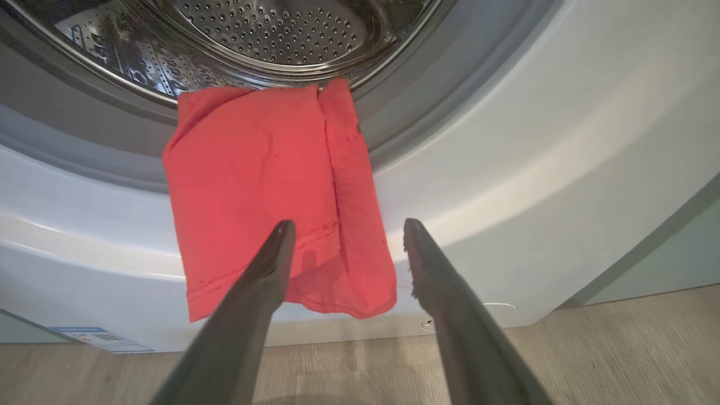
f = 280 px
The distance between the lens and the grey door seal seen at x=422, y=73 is 13.0 cm.
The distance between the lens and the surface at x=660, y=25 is 10.7 cm.
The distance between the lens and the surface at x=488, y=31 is 11.2 cm.
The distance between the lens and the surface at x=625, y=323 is 41.5 cm.
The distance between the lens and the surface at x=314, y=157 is 15.1 cm.
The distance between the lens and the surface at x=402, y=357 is 39.8 cm.
